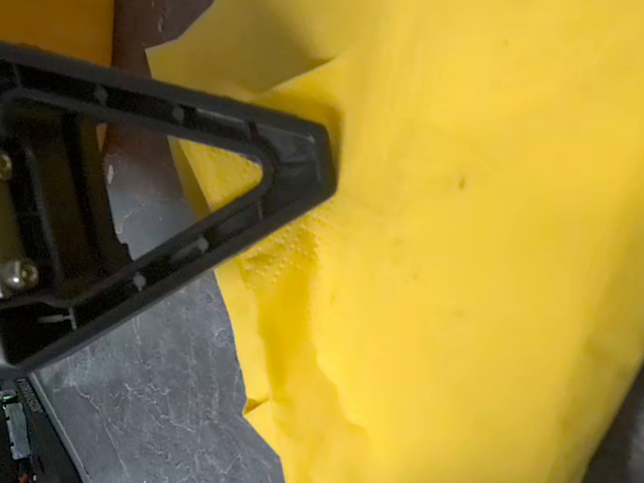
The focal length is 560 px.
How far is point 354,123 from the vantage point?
120 millimetres

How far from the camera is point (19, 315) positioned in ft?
0.388

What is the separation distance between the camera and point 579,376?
0.080 meters

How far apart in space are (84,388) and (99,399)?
0.99 inches

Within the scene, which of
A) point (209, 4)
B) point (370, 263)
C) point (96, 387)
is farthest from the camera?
point (96, 387)

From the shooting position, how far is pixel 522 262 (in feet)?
0.280

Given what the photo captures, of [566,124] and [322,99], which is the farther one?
[322,99]

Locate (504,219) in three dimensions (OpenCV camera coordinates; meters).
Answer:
(0.029, -0.003, 0.087)

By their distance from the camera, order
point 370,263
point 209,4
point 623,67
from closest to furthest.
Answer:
point 623,67
point 370,263
point 209,4

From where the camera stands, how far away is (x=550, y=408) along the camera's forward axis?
83mm

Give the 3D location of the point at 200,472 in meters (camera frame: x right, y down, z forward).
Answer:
(-0.042, 0.077, 0.193)

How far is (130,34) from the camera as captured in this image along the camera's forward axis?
0.235 m

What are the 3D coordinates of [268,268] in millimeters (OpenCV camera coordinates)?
(-13, 7, 142)

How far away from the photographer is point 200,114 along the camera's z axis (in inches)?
4.89

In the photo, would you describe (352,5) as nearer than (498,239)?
No

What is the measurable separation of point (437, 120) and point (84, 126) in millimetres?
88

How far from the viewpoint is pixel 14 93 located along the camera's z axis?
4.52 inches

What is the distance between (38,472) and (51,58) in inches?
11.91

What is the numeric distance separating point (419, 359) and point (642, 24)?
6.0 centimetres

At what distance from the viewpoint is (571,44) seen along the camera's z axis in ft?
0.258

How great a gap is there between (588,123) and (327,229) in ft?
0.207

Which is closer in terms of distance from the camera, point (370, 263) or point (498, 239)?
point (498, 239)

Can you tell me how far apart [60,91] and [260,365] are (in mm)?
74
